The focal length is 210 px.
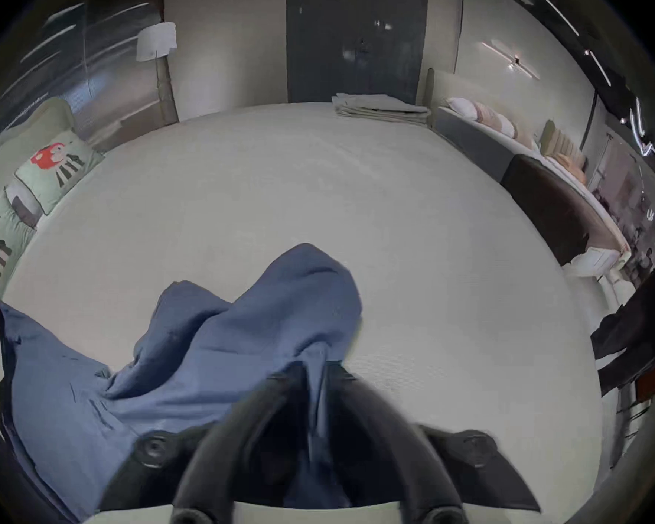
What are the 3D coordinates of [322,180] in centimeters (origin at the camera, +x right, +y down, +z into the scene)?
(-0.6, -10.4, 25.8)

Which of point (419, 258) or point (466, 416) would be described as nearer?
point (466, 416)

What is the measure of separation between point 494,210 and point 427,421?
31.6 centimetres

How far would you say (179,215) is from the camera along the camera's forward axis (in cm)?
20.8

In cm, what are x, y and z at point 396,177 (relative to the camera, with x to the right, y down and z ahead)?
(9.9, -12.3, 28.0)

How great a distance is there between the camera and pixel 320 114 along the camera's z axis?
0.549 metres

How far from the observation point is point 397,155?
1.120 feet

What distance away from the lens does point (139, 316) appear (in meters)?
0.126

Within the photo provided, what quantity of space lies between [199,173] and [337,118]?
0.421 meters

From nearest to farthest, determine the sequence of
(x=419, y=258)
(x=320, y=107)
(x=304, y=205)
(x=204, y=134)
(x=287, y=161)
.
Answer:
(x=419, y=258) → (x=304, y=205) → (x=287, y=161) → (x=204, y=134) → (x=320, y=107)

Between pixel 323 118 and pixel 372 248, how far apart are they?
1.673 feet

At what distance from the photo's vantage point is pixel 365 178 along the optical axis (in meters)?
0.269

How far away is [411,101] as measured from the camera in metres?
1.900

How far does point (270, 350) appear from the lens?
10.9 centimetres

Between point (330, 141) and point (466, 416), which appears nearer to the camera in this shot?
point (466, 416)

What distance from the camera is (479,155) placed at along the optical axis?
1234mm

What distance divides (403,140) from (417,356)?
458 mm
